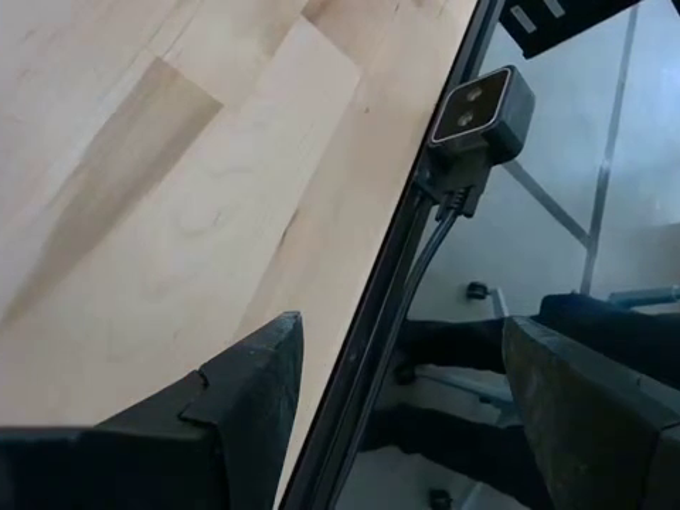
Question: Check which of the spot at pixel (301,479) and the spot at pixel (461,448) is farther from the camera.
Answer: The spot at pixel (461,448), it's more distant.

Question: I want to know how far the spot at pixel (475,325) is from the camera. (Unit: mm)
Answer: About 1118 mm.

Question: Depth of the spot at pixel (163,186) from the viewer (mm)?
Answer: Roughly 188 mm from the viewpoint.

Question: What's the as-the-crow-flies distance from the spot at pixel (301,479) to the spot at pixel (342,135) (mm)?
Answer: 166 mm or so.

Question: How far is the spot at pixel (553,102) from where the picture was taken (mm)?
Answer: 1932 mm from the camera.

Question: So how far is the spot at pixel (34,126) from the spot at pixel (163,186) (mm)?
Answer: Around 46 mm.

